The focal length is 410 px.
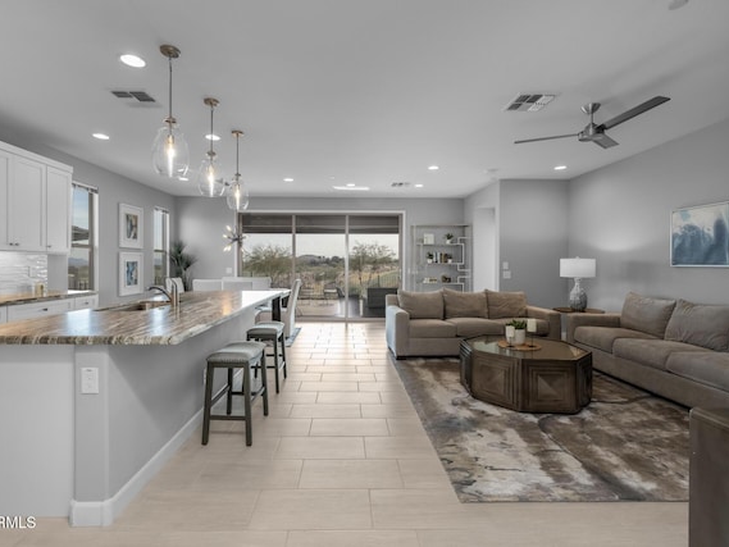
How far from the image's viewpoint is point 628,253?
18.2ft

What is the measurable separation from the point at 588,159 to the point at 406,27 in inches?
167

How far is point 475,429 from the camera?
10.1 ft

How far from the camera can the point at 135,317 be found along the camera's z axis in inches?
97.6

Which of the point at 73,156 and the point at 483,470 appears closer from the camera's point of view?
the point at 483,470

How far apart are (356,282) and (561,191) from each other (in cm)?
427

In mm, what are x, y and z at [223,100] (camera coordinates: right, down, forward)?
(-1221, -1496, 3491)

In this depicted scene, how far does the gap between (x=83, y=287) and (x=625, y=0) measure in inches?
261

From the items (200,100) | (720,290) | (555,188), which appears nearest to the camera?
(200,100)

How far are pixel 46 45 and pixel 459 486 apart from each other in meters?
3.74

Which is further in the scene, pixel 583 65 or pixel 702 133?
pixel 702 133

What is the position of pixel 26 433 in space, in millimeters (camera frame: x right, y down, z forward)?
(-1624, 769, 1914)

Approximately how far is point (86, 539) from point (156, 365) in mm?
885

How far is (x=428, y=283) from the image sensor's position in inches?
342

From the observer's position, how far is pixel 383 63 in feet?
9.50

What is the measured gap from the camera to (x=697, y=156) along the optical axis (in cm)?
449

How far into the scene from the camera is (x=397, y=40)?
8.50 ft

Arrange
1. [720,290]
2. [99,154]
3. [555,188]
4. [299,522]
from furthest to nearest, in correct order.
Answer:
[555,188] > [99,154] > [720,290] > [299,522]

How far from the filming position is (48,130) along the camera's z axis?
13.9 ft

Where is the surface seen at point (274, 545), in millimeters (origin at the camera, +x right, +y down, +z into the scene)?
(-402, 1214, 1810)

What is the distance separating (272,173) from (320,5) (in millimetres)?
4303

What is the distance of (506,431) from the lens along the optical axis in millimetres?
3056

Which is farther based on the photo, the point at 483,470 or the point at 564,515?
the point at 483,470
